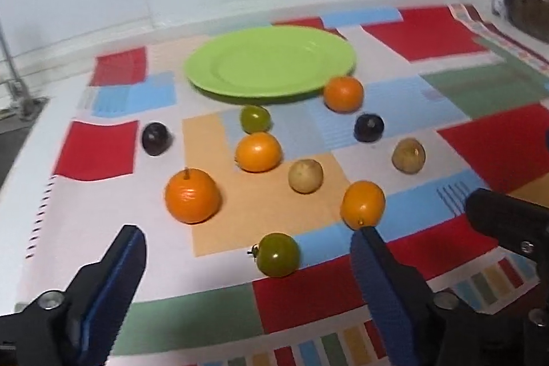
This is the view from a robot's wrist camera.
To pick up the green fruit at <275, 255>, how wide is it across?
2.7 cm.

How far away from the viewer does the small orange at <364, 199> sit?
21.9 cm.

